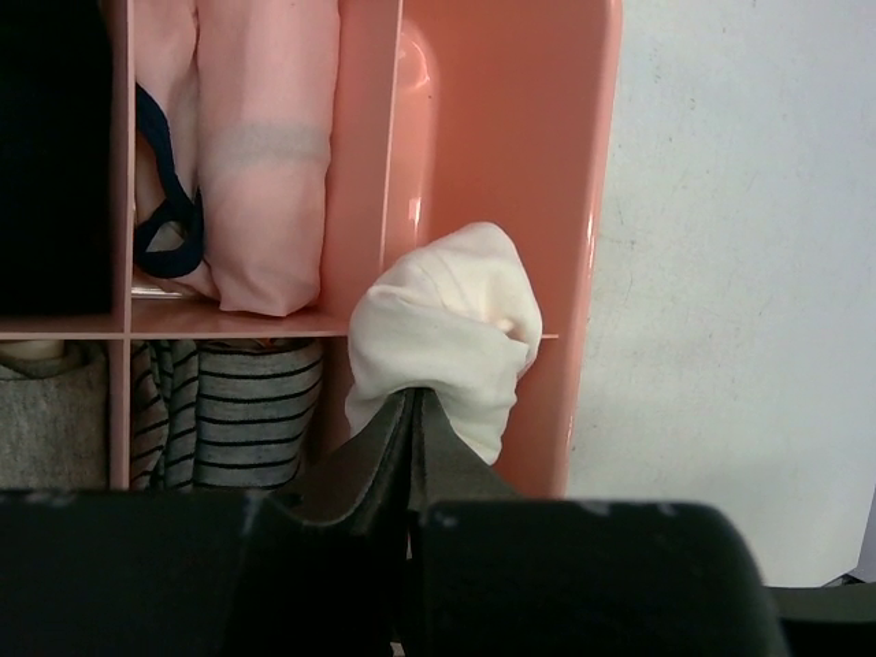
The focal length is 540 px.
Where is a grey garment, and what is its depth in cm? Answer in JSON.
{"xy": [260, 390], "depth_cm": 13.8}
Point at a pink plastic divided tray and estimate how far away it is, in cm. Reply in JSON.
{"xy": [472, 106], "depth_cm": 19.8}
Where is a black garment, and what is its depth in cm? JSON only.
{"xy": [56, 55], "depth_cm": 10.6}
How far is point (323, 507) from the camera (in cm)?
6.9
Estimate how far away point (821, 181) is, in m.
0.435
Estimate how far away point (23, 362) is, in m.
0.122
